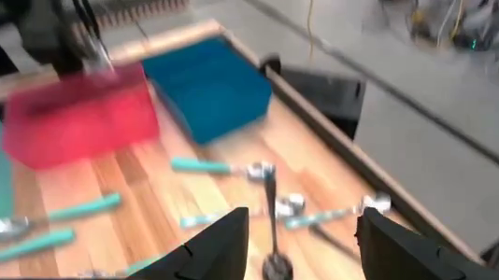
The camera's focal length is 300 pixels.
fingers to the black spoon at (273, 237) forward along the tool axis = 0.306 m
